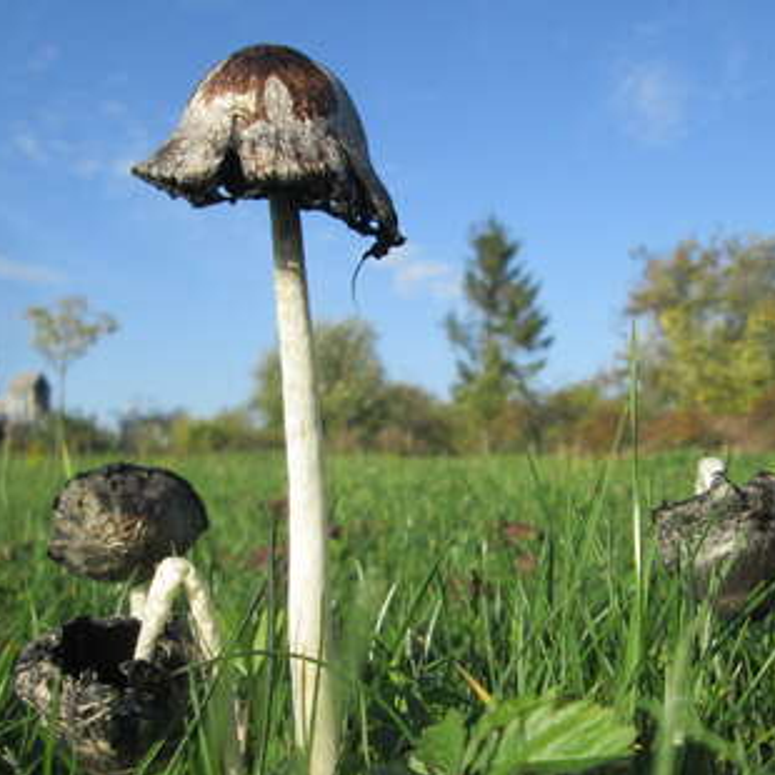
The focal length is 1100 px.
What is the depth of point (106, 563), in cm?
31.3
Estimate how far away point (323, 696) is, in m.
0.261
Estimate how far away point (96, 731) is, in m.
0.252
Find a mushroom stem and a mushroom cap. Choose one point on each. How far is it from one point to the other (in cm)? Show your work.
Mushroom stem: at (306, 506), depth ≈ 26.4 cm
Mushroom cap: at (276, 143), depth ≈ 25.3 cm
Offset in the image plane ≈ 8.4 cm
Depth offset = 26.4 − 25.3 = 1.1 cm
Straight-line distance = √(offset in the image plane² + depth offset²) = √(8.4² + 1.1²) = 8.5 cm
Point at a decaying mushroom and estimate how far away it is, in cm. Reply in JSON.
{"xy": [328, 173], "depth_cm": 25.6}
